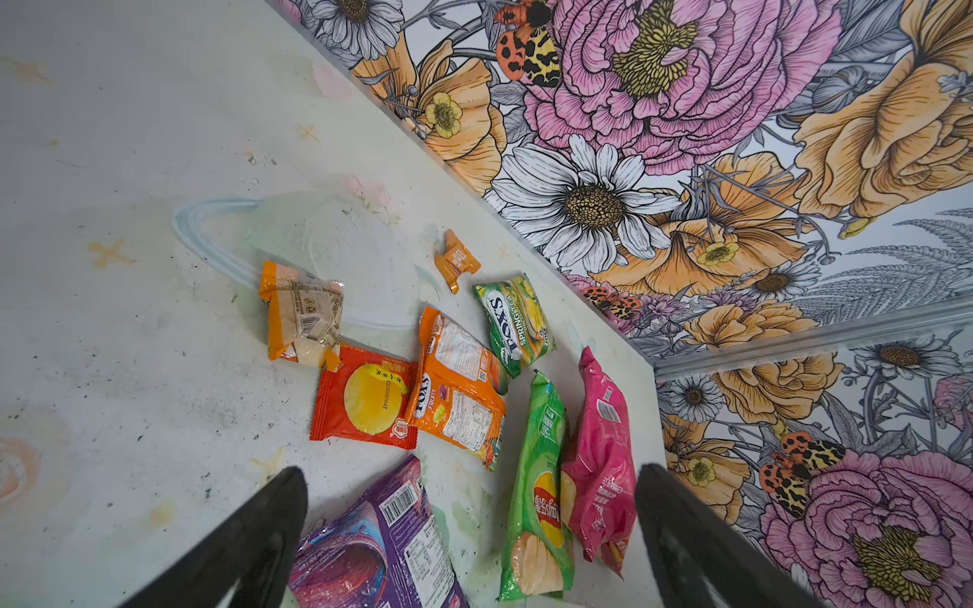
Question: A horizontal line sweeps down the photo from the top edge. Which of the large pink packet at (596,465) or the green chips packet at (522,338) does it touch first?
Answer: the green chips packet

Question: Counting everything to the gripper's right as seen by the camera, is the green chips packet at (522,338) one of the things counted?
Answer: yes

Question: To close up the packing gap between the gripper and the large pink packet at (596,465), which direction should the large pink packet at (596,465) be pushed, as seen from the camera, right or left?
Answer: left

